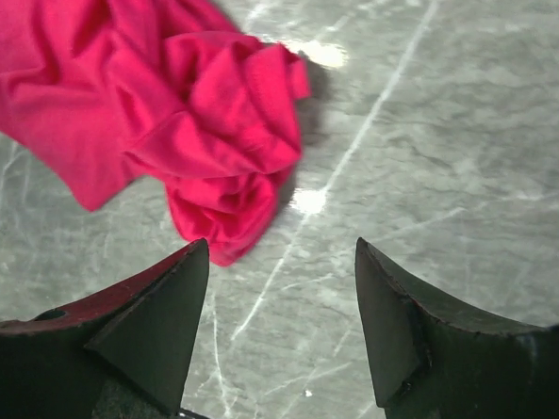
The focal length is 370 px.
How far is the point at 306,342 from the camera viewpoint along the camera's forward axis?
12.34 inches

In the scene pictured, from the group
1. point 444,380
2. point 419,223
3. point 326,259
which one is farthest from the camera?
point 326,259

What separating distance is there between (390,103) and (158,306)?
0.200 m

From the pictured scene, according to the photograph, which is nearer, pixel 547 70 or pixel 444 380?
pixel 444 380

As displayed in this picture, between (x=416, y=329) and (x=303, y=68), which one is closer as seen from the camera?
(x=416, y=329)

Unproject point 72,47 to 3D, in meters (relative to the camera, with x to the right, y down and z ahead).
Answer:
(-0.141, -0.110, 0.253)

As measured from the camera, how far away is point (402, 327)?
3.20 inches

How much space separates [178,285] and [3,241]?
399 millimetres

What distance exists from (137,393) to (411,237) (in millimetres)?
216

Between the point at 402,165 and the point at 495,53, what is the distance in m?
0.085

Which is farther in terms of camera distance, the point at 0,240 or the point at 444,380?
the point at 0,240

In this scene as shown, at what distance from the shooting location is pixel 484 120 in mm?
223

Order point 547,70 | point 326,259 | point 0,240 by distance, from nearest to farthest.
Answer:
point 547,70, point 326,259, point 0,240

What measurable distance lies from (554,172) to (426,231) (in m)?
0.084

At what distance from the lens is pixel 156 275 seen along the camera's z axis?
0.105m

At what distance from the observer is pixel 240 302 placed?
32.5 centimetres

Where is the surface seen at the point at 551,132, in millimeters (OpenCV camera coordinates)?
(163, -46, 213)

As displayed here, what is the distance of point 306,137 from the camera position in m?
0.264

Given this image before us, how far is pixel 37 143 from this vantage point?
12.50 inches

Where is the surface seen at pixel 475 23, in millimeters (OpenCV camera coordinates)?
(116, -110, 210)

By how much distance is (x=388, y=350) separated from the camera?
0.094m

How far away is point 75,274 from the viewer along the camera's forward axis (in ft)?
1.263

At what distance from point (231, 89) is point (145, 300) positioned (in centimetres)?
16.1
